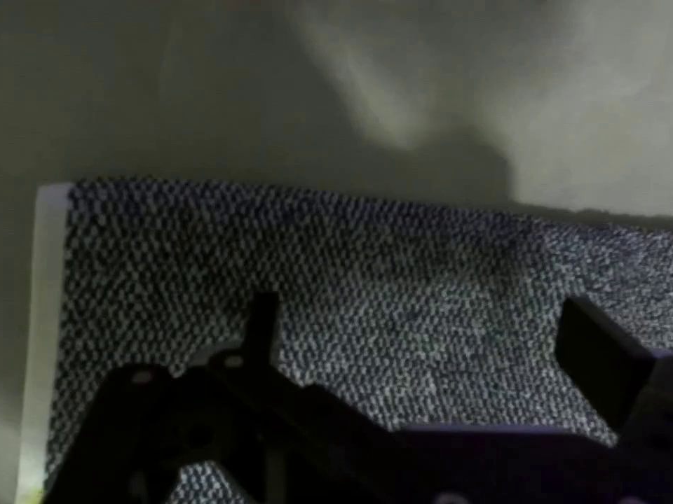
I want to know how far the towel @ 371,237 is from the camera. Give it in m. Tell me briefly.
Relative to the camera, the towel @ 371,237 sits at a depth of 0.183 metres.

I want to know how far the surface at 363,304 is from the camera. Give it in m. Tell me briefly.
Relative to the camera, the surface at 363,304 sits at a depth of 0.184 metres.

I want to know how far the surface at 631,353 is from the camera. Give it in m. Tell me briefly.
Relative to the camera, the surface at 631,353 sits at a depth of 0.127 metres.

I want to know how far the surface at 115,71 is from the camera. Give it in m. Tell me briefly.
Relative to the camera, the surface at 115,71 sits at a depth of 0.157 metres.

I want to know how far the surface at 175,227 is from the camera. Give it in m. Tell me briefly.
Relative to the camera, the surface at 175,227 sits at a depth of 0.164 metres.

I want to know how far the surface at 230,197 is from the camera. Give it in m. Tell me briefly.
Relative to the camera, the surface at 230,197 sits at a depth of 0.169 metres.

